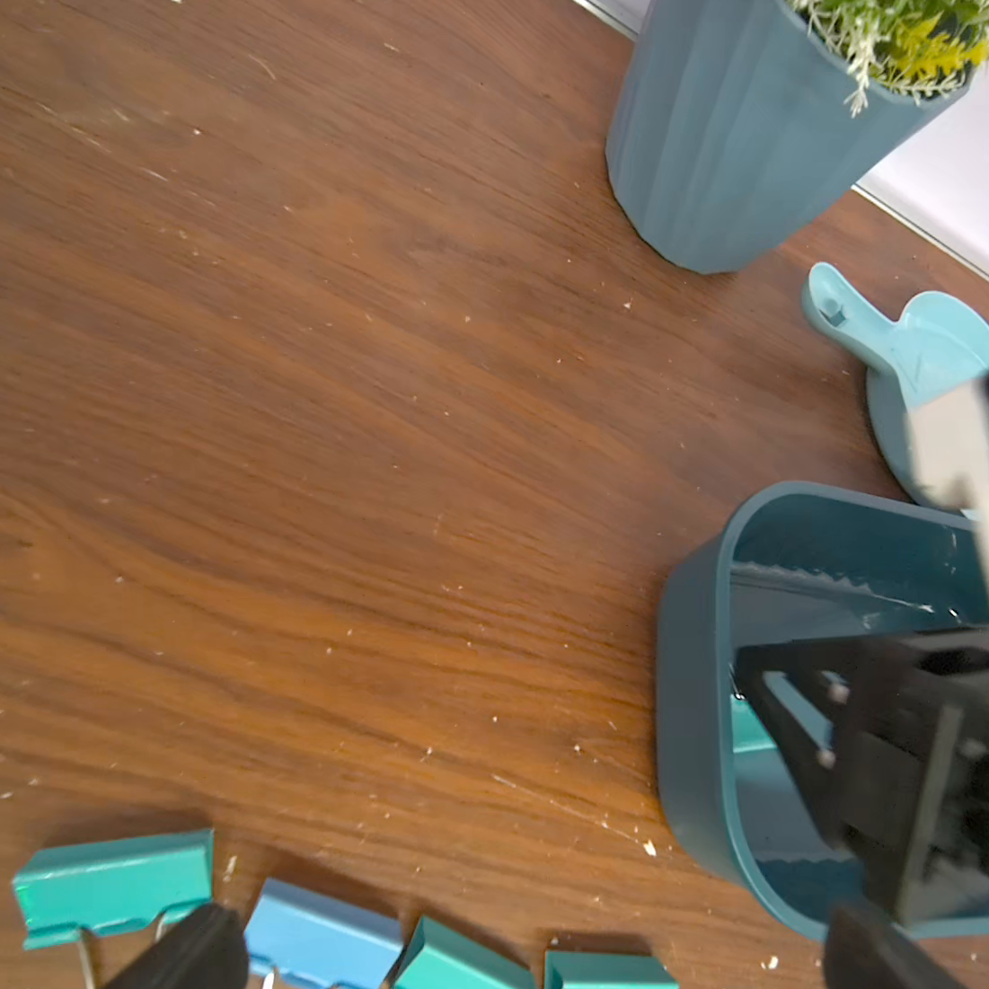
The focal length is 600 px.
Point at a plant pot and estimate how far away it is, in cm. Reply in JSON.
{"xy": [737, 140], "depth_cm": 26.2}
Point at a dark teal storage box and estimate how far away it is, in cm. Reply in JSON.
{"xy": [826, 560], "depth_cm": 31.8}
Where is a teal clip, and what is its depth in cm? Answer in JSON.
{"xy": [467, 986], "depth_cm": 22.0}
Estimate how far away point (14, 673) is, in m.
0.201
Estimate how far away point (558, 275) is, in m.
0.316
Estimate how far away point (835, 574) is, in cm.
33.2
